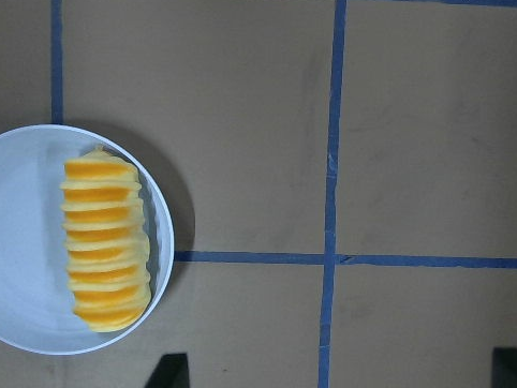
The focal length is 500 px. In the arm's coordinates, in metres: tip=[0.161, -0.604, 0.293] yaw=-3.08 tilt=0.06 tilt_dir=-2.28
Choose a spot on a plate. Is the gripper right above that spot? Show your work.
Plate: at (11, 254)
Where the gripper would land: (302, 228)
Error right in the image ≈ -0.265 m
Error up in the image ≈ -0.019 m
Image right, in the arm's axes = (cos(yaw), sin(yaw)) = (cos(-3.08), sin(-3.08)) = (-0.998, -0.062)
Image up, in the arm's axes = (-sin(yaw), cos(yaw)) = (0.062, -0.998)
Move = error right × image right + error up × image up = -0.265 × (-0.998, -0.062) + (-0.019) × (0.062, -0.998) = (0.263, 0.035) m
New position = tip + move = (0.161, -0.604) + (0.263, 0.035) = (0.424, -0.569) m
Distance to move = √(0.263² + 0.035²) = 0.265 m
Lined up (within 0.02 m)? 0.265 ≥ 0.02, so no
